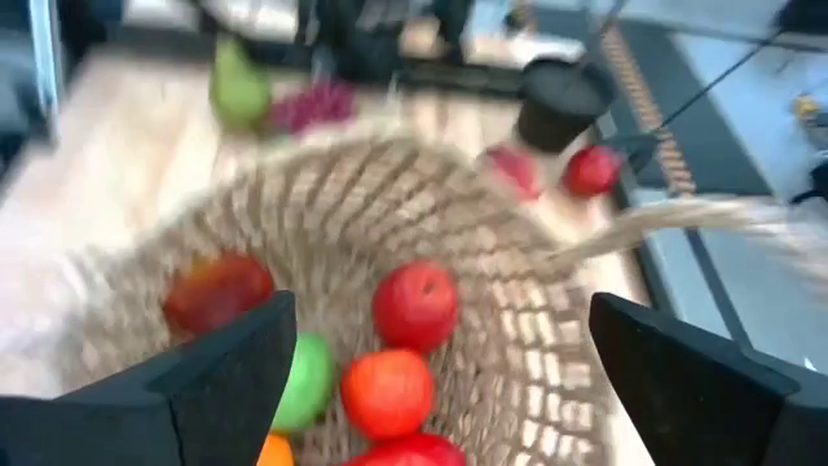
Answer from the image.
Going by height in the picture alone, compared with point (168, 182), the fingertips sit lower.
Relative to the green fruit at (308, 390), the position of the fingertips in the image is higher.
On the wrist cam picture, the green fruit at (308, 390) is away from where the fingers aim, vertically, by 153 mm down.
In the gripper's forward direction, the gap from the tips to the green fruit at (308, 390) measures 145 mm.
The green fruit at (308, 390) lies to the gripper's left.
